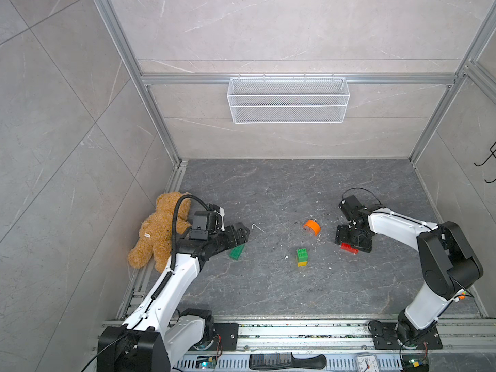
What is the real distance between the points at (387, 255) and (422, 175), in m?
0.529
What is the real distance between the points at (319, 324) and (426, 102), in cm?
96.2
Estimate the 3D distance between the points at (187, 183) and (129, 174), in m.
0.262
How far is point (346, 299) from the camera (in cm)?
82.3
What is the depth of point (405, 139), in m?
1.187
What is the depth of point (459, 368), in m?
0.703
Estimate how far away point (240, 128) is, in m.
1.130
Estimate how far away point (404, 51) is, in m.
0.875
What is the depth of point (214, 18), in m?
0.793
